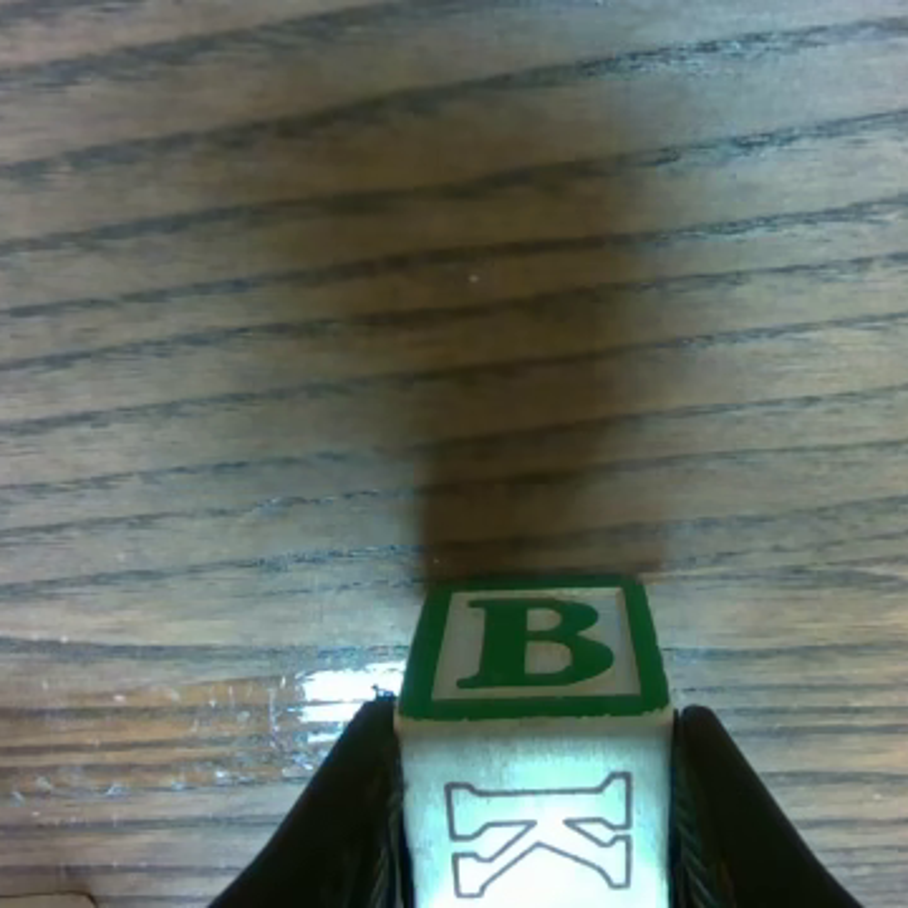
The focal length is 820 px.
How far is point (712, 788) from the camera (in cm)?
7.3
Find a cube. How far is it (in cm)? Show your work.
Location: (533, 710)
Edges: (402, 742), (669, 742)
Span in pixels = 669 − 402 = 267 px
Physical span ≈ 2.7 cm
Depth = focal length × physical span ÷ span in pixels = 820 × 2.7 ÷ 267 = 8.3 cm
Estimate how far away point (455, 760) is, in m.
0.081
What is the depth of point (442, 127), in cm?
9.3
